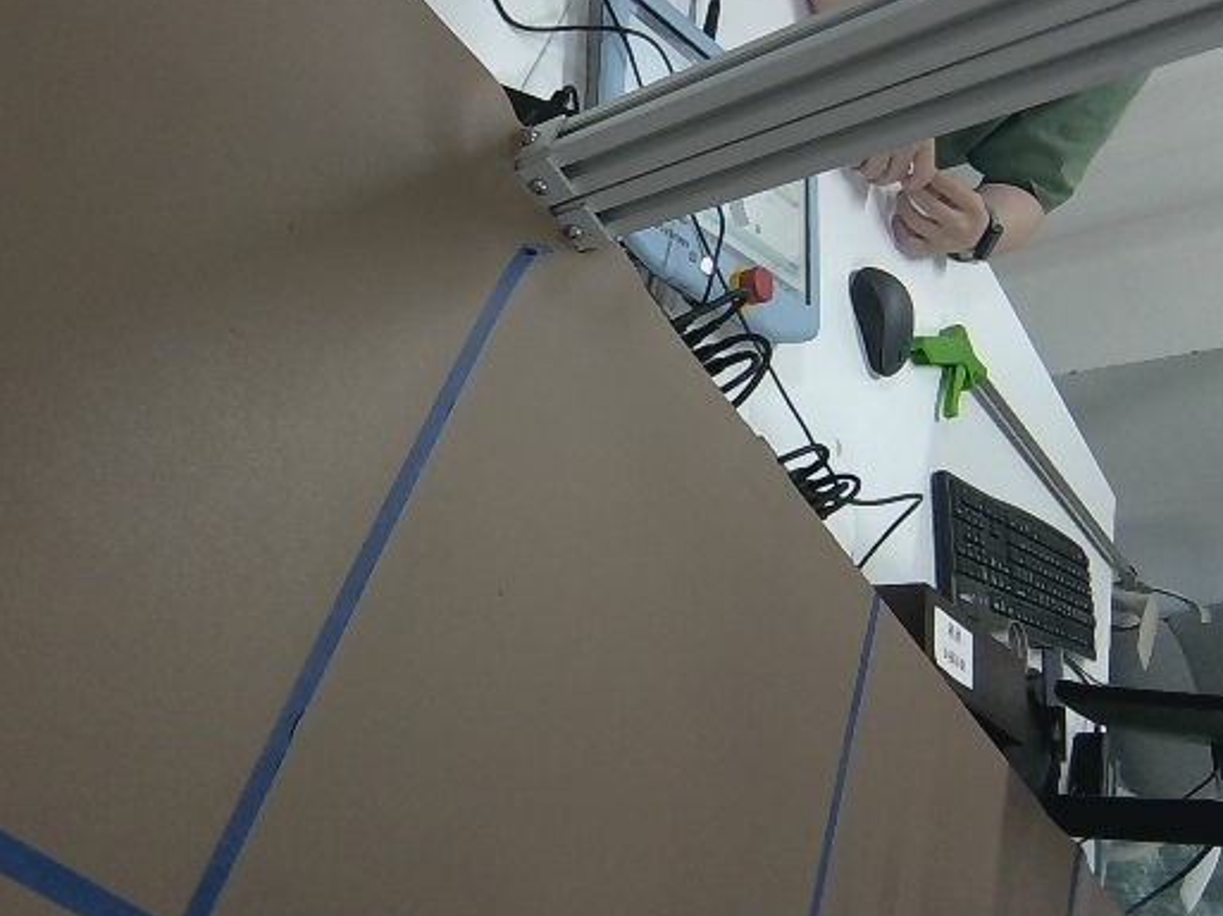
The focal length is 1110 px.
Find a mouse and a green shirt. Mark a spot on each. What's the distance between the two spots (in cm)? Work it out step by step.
Mouse: pixel (880, 296), depth ≈ 106.8 cm
Green shirt: pixel (1038, 151), depth ≈ 133.0 cm
Difference in the image plane ≈ 34.0 cm
Depth difference = 133.0 − 106.8 = 26.2 cm
Straight-line distance = √(difference in the image plane² + depth difference²) = √(34.0² + 26.2²) = 42.9 cm
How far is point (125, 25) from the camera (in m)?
0.415
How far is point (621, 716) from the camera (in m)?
0.556
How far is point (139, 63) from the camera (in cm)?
41.8
